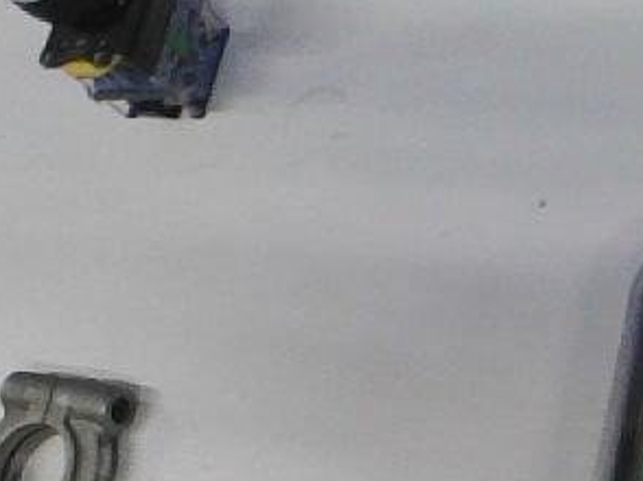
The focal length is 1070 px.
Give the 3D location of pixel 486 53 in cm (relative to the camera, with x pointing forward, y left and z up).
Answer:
(29.3, -4.5, 5.1)

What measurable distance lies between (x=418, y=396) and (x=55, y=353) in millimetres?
116

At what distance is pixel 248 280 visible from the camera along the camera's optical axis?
29.9 centimetres

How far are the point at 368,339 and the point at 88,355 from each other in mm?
88

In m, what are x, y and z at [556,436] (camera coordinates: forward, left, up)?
(0.242, -0.054, -0.045)

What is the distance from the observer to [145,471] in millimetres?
290

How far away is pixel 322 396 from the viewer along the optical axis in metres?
0.274

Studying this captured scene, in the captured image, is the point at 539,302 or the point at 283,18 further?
the point at 283,18

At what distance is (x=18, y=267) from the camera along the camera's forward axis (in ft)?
1.122

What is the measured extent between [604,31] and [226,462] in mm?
149

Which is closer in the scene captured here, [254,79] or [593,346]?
[593,346]

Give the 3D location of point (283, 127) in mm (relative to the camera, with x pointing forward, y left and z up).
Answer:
(316, 11, 33)

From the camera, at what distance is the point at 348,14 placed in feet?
1.055

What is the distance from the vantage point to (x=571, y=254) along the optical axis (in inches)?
10.14

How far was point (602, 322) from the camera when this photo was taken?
247 mm

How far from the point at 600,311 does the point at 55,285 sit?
0.167m

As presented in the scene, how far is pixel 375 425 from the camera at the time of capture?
264mm

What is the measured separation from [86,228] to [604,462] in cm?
17.8

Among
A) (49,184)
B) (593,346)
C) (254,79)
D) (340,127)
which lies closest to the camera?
(593,346)

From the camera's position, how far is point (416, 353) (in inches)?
10.50

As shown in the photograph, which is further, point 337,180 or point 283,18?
point 283,18

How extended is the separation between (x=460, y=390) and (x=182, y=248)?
99mm

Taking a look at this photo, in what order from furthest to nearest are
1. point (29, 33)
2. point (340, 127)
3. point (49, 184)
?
point (29, 33) → point (49, 184) → point (340, 127)
